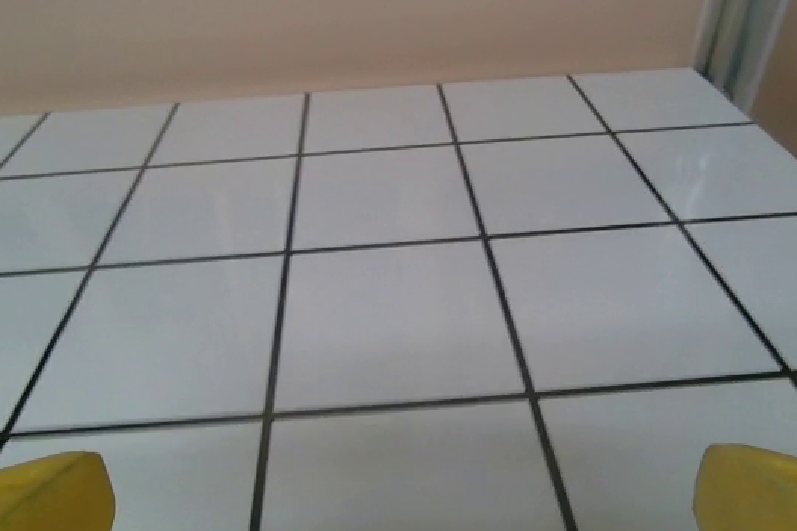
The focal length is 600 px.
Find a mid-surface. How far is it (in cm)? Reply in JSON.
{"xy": [398, 351], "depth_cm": 24.7}
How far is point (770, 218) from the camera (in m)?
0.30
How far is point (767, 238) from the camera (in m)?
0.29
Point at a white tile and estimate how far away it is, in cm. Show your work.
Pixel: (422, 512)
Opposite edges: (265, 510), (557, 510)
Size in pixels = 557 - 265 = 292 px
Actual size ≈ 9.5 cm
Distance = focal length · actual size / size in pixels = 600 · 9.5 / 292 = 19.5 cm
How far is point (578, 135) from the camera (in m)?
0.38
